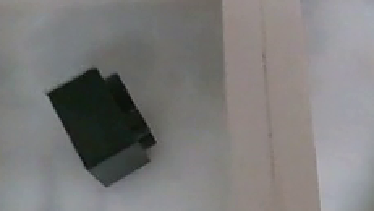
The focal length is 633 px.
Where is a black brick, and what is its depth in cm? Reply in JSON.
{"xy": [102, 127], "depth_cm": 21.1}
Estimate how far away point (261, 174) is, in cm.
16.0
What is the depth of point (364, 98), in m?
0.246
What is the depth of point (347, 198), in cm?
23.1
